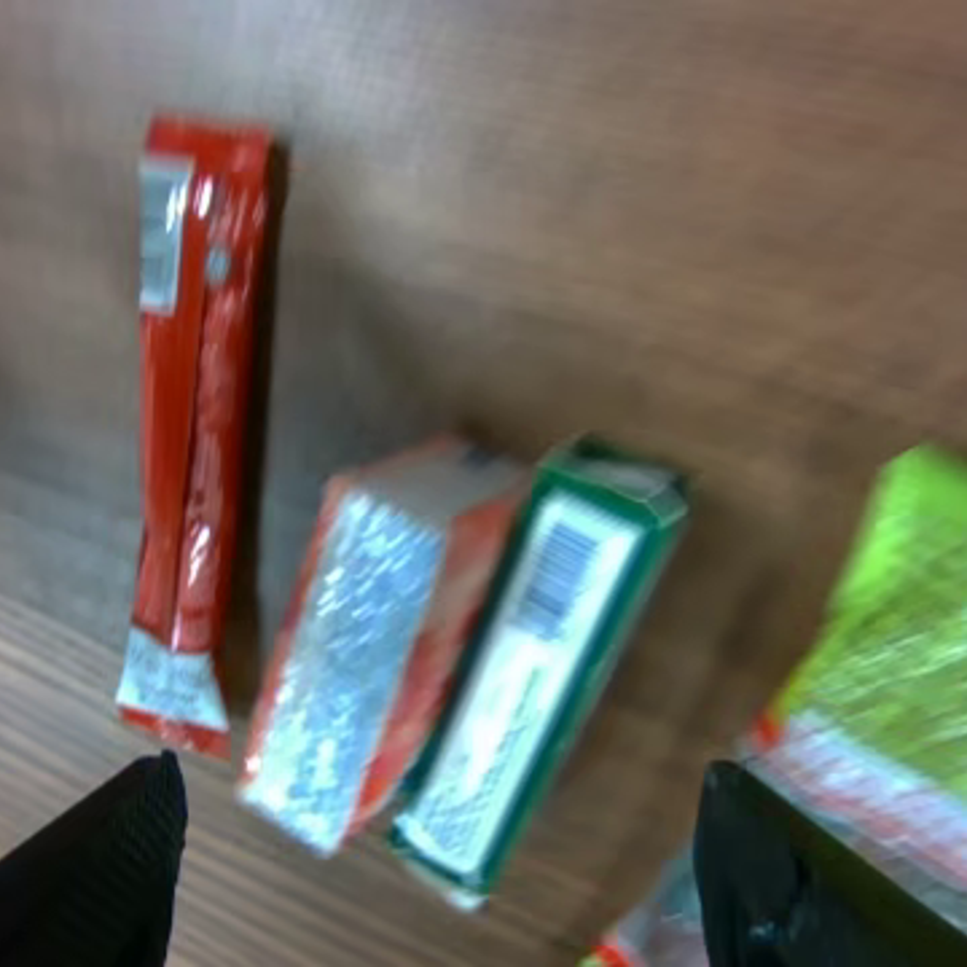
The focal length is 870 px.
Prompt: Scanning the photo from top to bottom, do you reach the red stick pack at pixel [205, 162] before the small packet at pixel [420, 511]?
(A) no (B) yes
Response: B

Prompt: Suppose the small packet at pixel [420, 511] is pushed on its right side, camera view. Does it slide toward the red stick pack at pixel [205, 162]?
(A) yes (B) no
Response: A

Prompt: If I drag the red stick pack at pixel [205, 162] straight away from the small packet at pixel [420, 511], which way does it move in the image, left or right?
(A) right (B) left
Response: B

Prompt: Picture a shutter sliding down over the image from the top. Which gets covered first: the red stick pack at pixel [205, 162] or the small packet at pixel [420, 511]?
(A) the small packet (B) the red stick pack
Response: B

